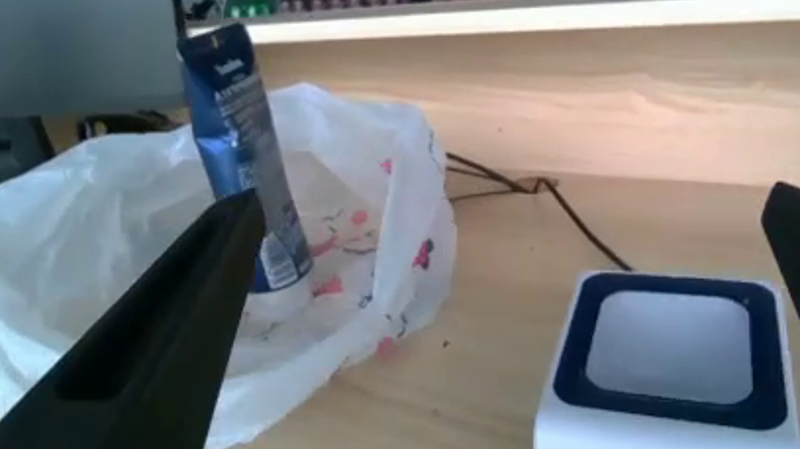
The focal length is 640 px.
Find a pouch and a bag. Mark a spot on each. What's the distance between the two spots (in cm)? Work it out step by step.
Pouch: at (240, 128), depth ≈ 40.3 cm
Bag: at (104, 253), depth ≈ 41.1 cm
Gap across the image ≈ 12.0 cm
Depth gap = 41.1 - 40.3 = 0.8 cm
Distance = √(gap across the image² + depth gap²) = √(12.0² + 0.8²) = 12.0 cm
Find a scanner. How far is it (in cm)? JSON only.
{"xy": [671, 400], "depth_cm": 24.3}
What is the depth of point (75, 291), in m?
0.39
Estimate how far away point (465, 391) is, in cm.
36.4
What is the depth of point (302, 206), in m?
0.52
